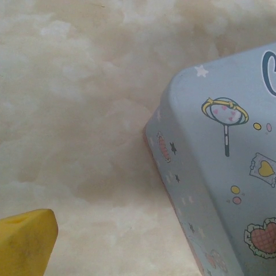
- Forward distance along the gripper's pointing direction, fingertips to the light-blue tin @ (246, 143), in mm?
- ~20 millimetres
